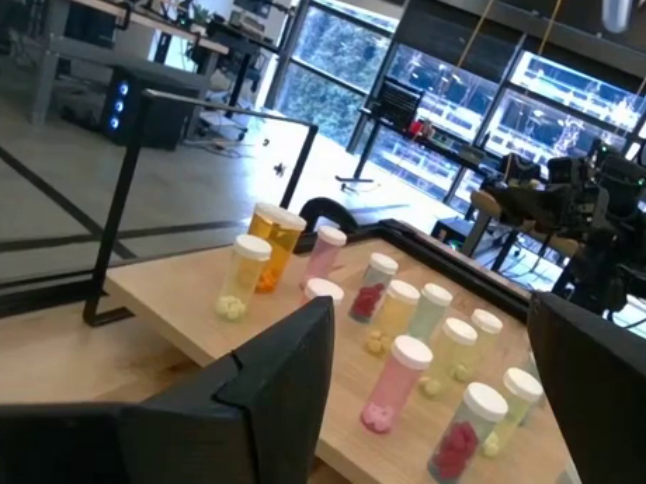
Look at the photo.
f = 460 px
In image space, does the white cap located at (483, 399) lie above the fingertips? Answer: No.
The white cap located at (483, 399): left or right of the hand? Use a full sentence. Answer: Horizontally, the white cap located at (483, 399) is offset from the gripper to the right.
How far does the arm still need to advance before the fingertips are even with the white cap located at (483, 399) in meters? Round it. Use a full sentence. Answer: Along where the gripper points, the separation between its tips and the white cap located at (483, 399) is 0.13 m.
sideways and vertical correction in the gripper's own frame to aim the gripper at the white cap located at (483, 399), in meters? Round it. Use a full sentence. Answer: The alignment correction needed for the white cap located at (483, 399) in the gripper's own frame is 0.05 m right and 0.13 m down.
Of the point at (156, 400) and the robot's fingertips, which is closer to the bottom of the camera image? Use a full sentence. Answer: The point at (156, 400) is closer to the bottom edge than the robot's fingertips.
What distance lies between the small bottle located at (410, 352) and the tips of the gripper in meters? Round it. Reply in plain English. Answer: Straight-line range from the fingertips to the small bottle located at (410, 352): 0.18 m.
